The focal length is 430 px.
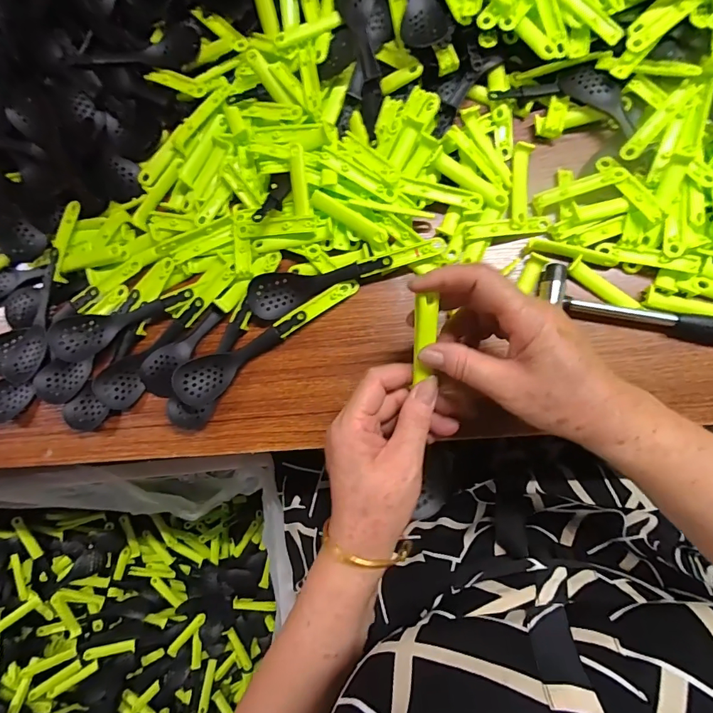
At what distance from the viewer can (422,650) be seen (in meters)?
0.227

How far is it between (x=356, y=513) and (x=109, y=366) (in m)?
0.280

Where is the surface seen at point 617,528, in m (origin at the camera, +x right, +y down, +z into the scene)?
(0.246, 0.162, 0.404)

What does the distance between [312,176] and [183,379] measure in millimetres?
212

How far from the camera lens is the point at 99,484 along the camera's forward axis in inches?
23.92

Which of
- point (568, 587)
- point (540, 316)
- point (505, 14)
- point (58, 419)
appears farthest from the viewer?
point (58, 419)

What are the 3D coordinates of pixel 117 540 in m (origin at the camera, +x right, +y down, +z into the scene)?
(-0.419, 0.322, 0.752)

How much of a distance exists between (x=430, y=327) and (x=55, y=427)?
36.1cm

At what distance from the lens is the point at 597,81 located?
36.2 cm

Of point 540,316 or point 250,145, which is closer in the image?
point 540,316

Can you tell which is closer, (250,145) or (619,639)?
(619,639)

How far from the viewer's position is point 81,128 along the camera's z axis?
0.408m

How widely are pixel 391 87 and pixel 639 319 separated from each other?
0.295 metres

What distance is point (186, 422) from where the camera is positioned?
15.19 inches

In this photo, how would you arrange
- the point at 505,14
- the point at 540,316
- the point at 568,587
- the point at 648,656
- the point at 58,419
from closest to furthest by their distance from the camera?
the point at 648,656, the point at 540,316, the point at 568,587, the point at 505,14, the point at 58,419

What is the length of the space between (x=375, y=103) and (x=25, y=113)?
1.099 feet

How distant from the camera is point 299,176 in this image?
1.226ft

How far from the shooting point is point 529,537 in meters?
0.365

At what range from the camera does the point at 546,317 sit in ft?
0.847

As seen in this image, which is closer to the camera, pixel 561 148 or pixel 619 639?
pixel 619 639

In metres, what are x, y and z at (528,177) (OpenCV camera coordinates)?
(0.153, -0.159, 0.381)

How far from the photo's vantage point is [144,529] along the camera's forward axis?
769mm

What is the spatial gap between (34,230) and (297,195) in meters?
0.256
